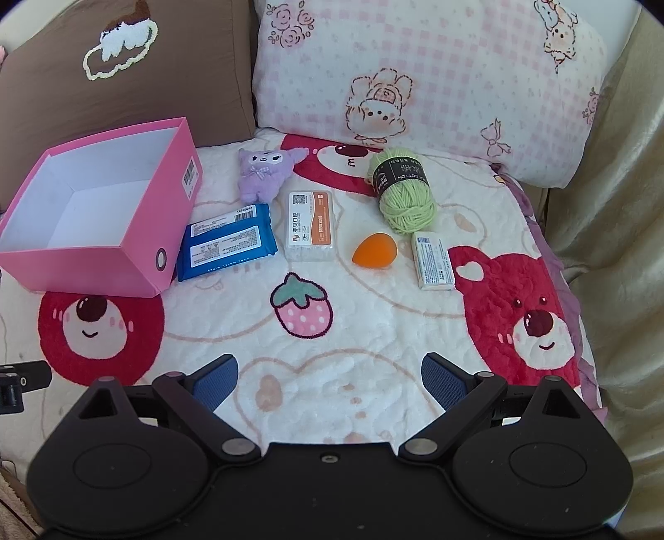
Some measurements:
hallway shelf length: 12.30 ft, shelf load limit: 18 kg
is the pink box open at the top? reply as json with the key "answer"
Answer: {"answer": "yes"}
Can you measure the green yarn ball seen at (407,195) to the purple plush seen at (266,175)? Use inches. No need to be exact. Don't use digits.
Answer: seven inches
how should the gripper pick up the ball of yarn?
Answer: gently around the middle, without snagging strands
Can you tell how far the purple plush seen at (266,175) is from the camera? Use inches. No need to be exact. Don't use digits.
Answer: fifteen inches
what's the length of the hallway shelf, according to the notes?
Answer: 12.30 ft
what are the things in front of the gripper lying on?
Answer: a white quilted blanket with cartoon bears
